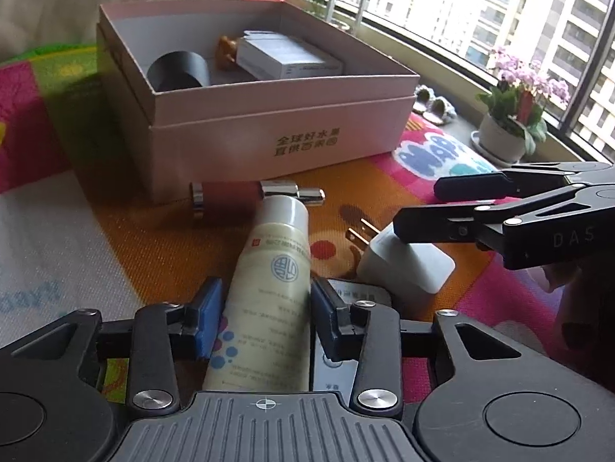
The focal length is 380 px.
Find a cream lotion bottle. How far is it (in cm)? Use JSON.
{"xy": [271, 288], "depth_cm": 13.1}
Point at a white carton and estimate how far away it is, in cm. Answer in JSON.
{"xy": [289, 55], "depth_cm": 30.0}
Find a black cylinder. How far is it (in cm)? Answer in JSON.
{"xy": [178, 71], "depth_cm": 24.1}
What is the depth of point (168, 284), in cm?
17.1
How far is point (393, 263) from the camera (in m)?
0.175
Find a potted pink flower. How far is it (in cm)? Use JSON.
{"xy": [518, 110], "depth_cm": 137.0}
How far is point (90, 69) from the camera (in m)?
0.327
